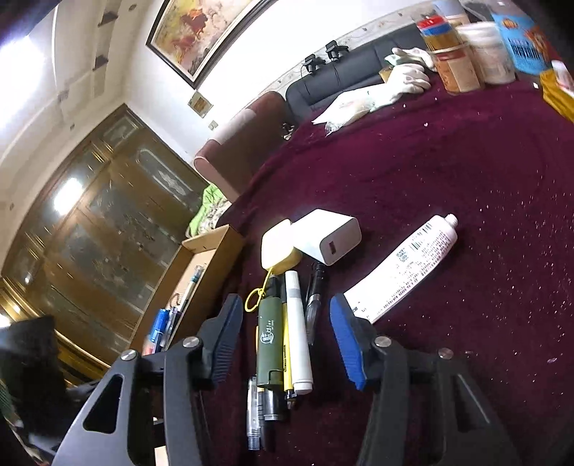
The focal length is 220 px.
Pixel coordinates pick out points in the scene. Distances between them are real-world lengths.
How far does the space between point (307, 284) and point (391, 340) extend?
139mm

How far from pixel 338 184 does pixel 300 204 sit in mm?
63

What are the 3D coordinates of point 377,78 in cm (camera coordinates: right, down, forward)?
(56.2, -100.1, 99.7)

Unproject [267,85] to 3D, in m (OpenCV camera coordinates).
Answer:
(-0.168, -1.412, 1.639)

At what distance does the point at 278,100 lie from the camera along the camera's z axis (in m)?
1.60

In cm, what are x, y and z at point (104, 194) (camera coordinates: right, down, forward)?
(-249.9, -64.1, 222.8)

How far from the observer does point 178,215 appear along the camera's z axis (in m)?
3.00

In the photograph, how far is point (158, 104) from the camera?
2.23 m

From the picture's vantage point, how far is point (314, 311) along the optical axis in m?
0.17

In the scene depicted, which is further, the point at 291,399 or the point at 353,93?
the point at 353,93

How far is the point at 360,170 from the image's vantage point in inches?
10.72

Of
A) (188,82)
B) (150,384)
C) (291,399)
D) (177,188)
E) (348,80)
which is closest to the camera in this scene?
(150,384)

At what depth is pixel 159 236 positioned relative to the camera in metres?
2.81

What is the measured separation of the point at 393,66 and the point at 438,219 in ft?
1.47

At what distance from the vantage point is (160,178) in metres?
2.80

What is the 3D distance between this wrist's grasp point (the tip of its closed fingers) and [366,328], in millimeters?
57

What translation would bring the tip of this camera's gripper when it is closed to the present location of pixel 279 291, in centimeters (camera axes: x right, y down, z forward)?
(-0.8, 1.4, 8.5)

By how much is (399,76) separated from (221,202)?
81.29 inches

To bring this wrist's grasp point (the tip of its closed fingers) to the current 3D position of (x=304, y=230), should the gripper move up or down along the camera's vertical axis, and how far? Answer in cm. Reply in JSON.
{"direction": "up", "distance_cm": 4.6}

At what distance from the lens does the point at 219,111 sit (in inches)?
82.85

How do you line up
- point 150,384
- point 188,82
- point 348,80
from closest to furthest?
point 150,384, point 348,80, point 188,82

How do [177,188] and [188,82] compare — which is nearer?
[188,82]

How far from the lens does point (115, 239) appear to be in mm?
2349

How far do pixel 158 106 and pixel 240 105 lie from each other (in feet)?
4.69

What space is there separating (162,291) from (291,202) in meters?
0.32

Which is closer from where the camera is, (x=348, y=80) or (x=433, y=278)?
(x=433, y=278)

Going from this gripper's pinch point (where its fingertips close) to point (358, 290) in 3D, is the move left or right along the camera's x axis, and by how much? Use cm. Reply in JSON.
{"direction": "right", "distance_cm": 5.5}
